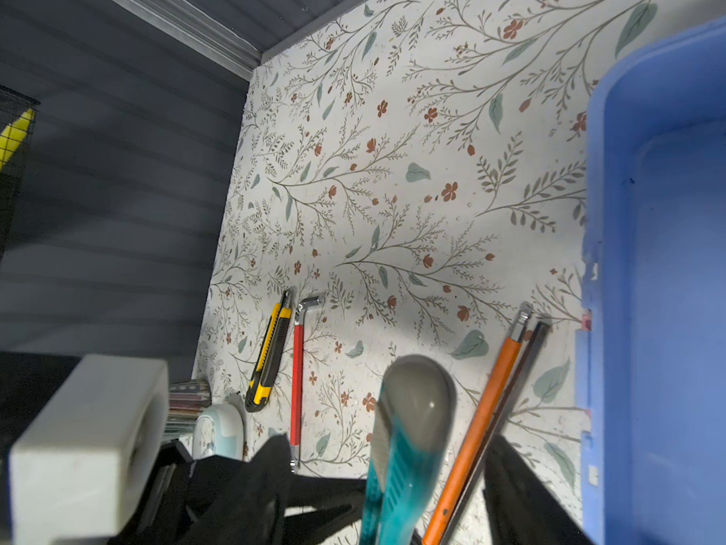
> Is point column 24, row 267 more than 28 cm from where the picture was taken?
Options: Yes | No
Yes
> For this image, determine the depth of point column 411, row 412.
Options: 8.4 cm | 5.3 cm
8.4 cm
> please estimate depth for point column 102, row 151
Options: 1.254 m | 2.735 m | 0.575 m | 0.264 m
0.575 m
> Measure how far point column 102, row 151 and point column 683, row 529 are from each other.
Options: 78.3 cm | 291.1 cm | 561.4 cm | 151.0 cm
78.3 cm
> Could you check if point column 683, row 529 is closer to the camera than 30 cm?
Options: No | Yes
Yes
